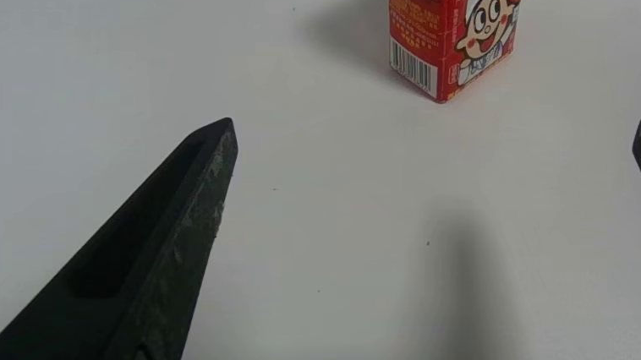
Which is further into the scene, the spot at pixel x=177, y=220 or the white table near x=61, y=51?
Between the spot at pixel x=177, y=220 and the white table near x=61, y=51, the one lying at greater depth is the white table near x=61, y=51.
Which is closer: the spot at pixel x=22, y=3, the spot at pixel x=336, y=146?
Of the spot at pixel x=22, y=3 and the spot at pixel x=336, y=146, the one in front from the camera's view is the spot at pixel x=336, y=146.
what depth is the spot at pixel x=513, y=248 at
The picture puts the spot at pixel x=513, y=248 at a depth of 219 mm.
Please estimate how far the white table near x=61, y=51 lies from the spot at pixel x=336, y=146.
The distance from the white table near x=61, y=51 to the spot at pixel x=336, y=146 is 178 mm.
